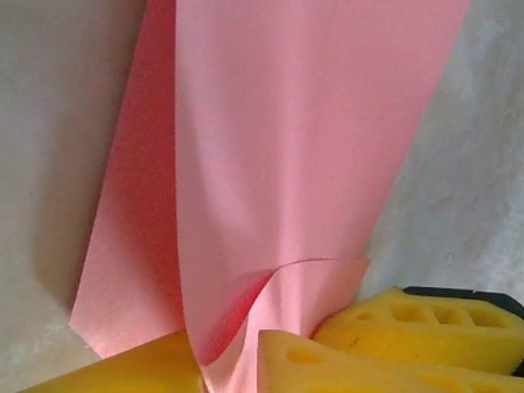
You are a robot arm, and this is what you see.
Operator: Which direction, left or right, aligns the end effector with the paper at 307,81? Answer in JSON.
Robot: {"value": "right"}
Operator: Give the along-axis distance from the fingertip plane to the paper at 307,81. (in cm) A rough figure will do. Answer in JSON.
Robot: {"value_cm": 3}
